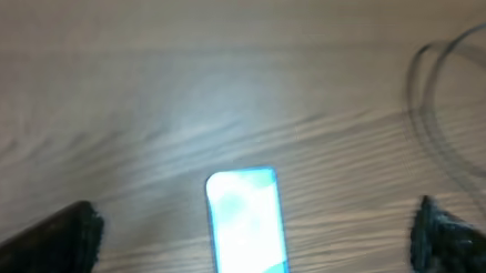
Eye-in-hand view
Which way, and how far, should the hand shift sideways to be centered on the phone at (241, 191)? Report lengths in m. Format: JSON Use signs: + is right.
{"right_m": -0.021}
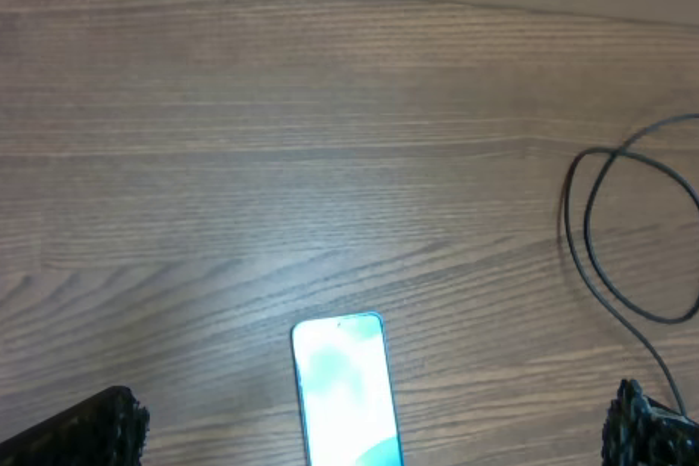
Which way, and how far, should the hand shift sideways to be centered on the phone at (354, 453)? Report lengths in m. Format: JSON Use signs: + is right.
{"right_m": -0.020}
